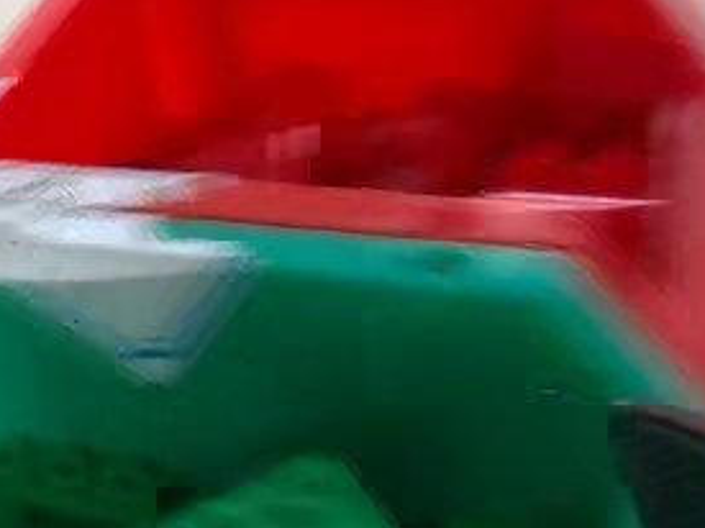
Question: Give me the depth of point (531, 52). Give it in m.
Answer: 0.275

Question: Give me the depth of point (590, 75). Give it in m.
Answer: 0.273

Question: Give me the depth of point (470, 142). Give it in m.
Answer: 0.276

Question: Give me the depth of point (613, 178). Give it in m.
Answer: 0.261

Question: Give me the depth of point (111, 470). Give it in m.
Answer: 0.209

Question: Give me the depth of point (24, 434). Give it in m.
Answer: 0.212

